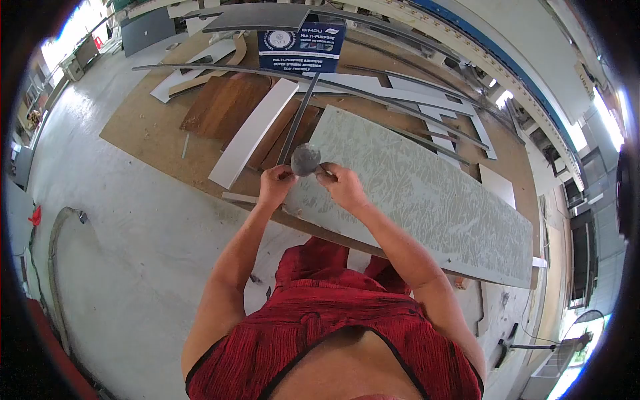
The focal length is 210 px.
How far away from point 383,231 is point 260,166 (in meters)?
0.36

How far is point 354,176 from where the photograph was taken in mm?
393

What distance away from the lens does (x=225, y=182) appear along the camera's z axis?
1.587ft

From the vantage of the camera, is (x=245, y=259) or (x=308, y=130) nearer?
(x=245, y=259)

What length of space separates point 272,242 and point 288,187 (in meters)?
0.69

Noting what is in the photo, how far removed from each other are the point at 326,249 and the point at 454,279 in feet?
3.79

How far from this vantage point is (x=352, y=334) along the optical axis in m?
0.20

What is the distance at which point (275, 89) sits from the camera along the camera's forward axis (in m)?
0.60

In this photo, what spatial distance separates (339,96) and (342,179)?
1.489 feet

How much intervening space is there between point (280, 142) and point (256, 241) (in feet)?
0.97

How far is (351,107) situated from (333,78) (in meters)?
0.13

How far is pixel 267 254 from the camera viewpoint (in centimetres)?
101.0

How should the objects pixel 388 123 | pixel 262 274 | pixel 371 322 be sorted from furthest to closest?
pixel 262 274
pixel 388 123
pixel 371 322

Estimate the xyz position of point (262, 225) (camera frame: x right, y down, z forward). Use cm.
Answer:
(-12.3, 7.3, 41.0)

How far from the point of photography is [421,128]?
0.69m

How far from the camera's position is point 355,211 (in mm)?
374

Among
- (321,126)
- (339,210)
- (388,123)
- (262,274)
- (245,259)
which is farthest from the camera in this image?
(262,274)

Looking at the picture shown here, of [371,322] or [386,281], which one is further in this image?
[386,281]

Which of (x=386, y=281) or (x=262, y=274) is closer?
(x=386, y=281)

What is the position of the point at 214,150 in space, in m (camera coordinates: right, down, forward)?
(-0.314, -0.117, 0.539)

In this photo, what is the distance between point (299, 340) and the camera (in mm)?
186

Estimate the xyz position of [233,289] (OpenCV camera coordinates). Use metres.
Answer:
(-0.153, 0.173, 0.303)

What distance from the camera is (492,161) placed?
75.3cm
